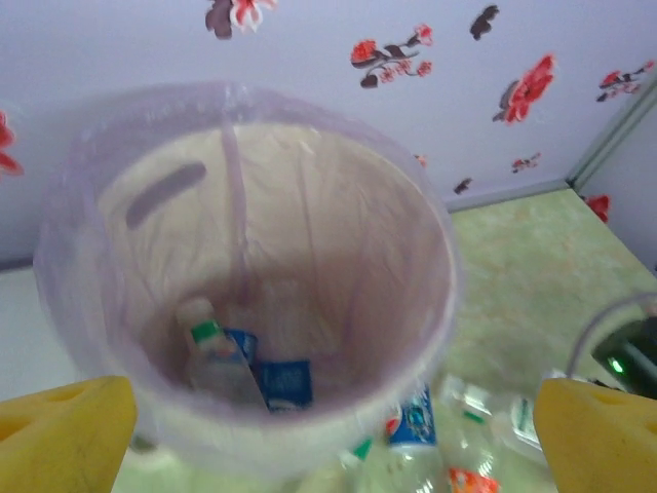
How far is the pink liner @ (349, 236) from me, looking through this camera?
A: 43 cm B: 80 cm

A: 43 cm

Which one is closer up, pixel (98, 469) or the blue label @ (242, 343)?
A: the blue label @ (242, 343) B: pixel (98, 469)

B: pixel (98, 469)

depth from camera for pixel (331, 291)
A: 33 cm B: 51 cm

B: 51 cm

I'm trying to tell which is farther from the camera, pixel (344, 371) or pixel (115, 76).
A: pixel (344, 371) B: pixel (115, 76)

A: pixel (344, 371)

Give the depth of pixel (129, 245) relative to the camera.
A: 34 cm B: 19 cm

A: 34 cm

